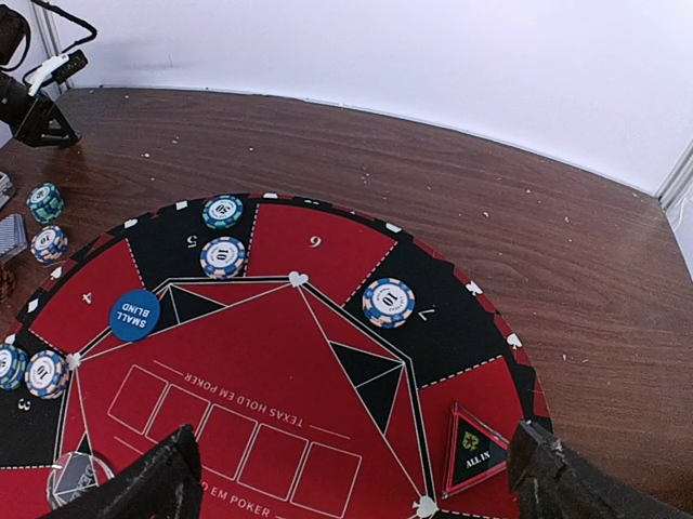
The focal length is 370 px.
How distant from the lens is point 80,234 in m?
0.318

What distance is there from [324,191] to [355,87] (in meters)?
0.223

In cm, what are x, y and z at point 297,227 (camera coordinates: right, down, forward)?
(-5.1, -2.7, 34.0)

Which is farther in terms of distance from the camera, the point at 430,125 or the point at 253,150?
the point at 430,125

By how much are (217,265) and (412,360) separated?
0.177m

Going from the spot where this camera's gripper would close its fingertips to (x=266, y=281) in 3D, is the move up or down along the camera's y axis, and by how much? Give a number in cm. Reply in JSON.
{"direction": "up", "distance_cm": 3.4}

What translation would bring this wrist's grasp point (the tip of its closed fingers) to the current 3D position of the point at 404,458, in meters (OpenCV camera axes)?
(0.034, 0.082, 0.128)

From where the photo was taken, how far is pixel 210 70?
0.519 meters

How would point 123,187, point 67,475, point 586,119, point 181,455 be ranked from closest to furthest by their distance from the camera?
point 181,455
point 67,475
point 123,187
point 586,119

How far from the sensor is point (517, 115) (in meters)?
0.470

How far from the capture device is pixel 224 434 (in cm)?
22.1

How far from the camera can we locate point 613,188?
1.465 feet

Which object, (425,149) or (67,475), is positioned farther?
(425,149)

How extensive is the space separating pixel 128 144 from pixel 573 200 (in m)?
0.593

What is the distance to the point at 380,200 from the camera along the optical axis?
37.6 cm

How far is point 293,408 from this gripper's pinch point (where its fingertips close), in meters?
0.160

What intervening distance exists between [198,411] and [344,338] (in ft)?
0.400

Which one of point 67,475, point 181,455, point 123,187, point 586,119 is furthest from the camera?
point 586,119

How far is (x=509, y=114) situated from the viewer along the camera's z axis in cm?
47.3

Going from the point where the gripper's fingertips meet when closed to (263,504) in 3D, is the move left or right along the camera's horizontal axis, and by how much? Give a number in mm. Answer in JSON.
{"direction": "left", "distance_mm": 58}

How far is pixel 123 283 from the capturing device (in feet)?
0.936

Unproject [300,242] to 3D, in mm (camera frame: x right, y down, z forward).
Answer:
(-46, -13, 329)

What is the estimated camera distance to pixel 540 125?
1.546ft

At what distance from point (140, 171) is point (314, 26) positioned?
0.990 ft

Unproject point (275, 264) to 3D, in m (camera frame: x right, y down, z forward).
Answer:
(-0.066, 0.007, 0.313)

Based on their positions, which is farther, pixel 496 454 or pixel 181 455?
pixel 496 454

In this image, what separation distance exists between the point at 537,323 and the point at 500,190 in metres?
0.177
